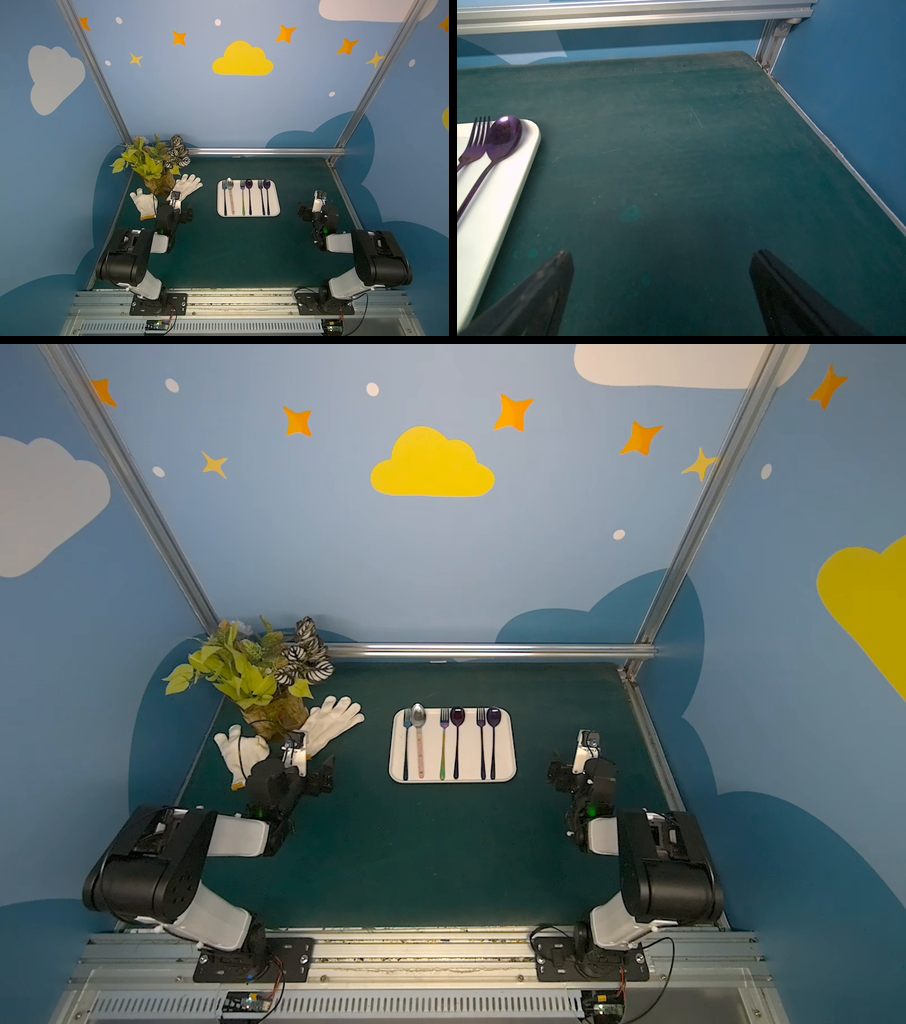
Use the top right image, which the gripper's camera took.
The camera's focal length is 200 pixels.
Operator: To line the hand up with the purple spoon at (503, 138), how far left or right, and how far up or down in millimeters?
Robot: 194 mm left, then 1 mm up
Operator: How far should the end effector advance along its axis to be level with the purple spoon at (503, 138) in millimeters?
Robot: 168 mm
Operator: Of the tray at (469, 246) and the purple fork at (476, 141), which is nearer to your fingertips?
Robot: the tray
